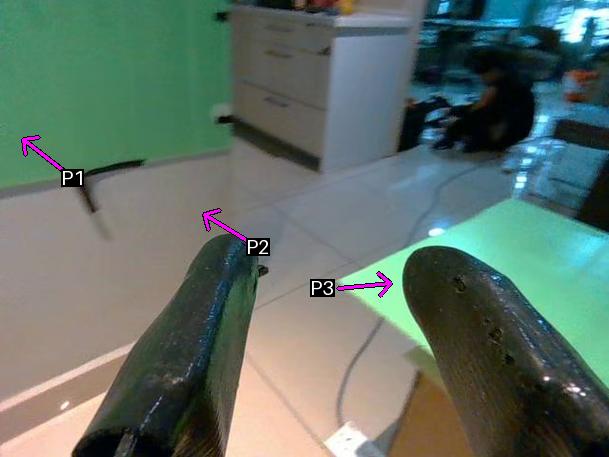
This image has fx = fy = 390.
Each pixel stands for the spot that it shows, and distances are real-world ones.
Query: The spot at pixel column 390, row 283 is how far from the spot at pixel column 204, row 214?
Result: 21.6 inches
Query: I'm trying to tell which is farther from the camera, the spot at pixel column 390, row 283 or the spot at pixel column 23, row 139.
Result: the spot at pixel column 23, row 139
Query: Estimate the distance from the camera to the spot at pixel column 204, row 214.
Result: 35.4 inches
